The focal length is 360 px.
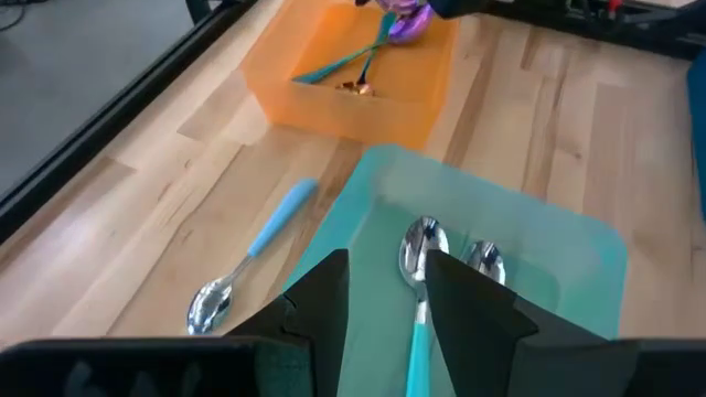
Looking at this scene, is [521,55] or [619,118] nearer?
[619,118]

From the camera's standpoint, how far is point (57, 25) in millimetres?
1977

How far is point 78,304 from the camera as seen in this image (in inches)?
10.87

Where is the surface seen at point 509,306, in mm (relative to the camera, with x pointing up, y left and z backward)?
(-20, -30, -69)

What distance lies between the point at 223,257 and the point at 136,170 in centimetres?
13.7

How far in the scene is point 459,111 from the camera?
383 mm

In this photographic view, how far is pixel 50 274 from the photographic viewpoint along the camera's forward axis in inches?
11.40

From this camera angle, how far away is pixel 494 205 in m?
0.265

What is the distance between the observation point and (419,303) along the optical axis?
27.1 cm

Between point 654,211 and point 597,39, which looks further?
point 597,39

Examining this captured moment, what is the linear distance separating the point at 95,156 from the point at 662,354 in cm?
43.5

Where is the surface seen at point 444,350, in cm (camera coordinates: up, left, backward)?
(-3.8, -2.2, -9.1)

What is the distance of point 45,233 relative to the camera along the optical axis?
1.013 ft

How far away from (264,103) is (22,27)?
2541mm

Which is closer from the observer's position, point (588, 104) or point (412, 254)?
point (412, 254)

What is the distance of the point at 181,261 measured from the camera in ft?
0.969

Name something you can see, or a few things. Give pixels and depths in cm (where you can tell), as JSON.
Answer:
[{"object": "green tray", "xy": [574, 248], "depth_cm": 25.6}, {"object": "teal-handled silver spoon", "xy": [419, 248]}]

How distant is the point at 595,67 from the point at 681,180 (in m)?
0.164
